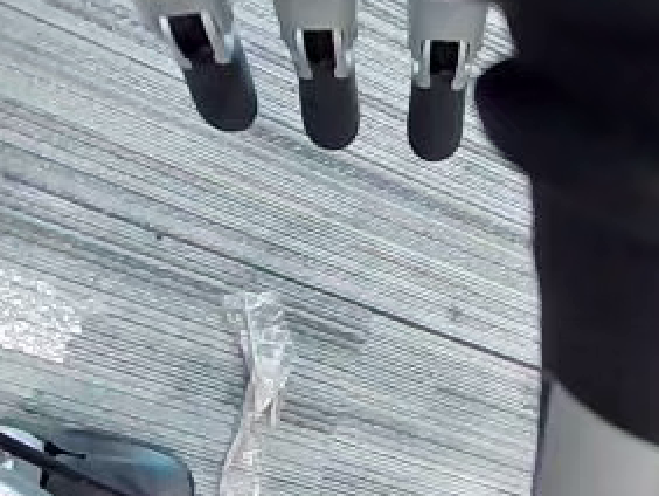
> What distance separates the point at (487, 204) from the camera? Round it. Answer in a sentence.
The point at (487, 204) sits 64cm from the camera.
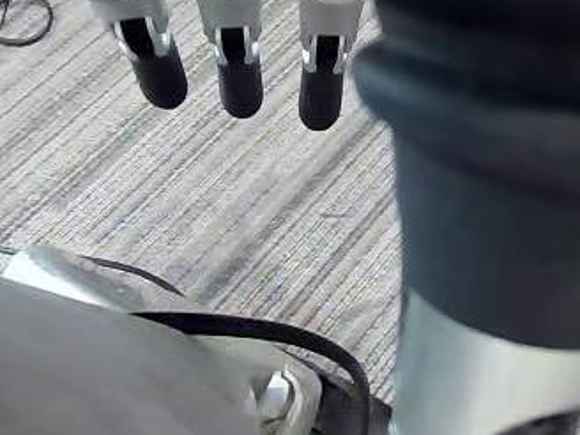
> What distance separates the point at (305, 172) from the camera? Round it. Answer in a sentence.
The point at (305, 172) sits 55cm from the camera.
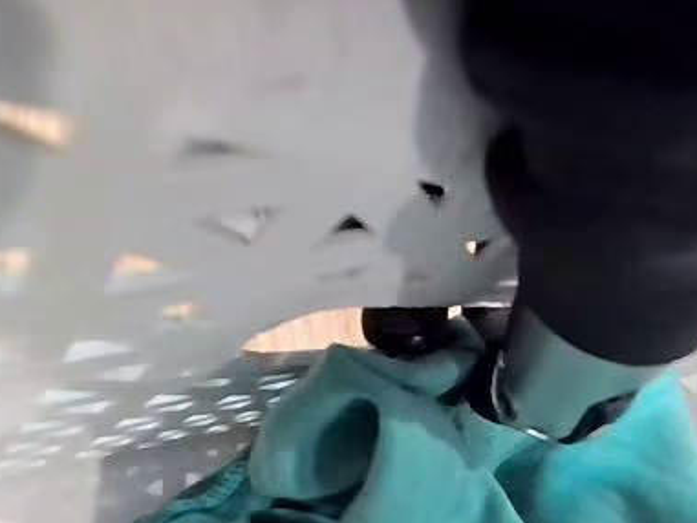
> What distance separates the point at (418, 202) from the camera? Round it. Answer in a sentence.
The point at (418, 202) sits 8cm from the camera.
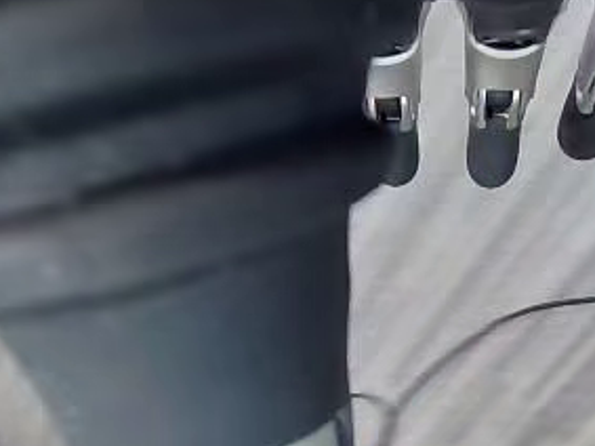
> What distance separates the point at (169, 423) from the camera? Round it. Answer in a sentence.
The point at (169, 423) sits 6cm from the camera.
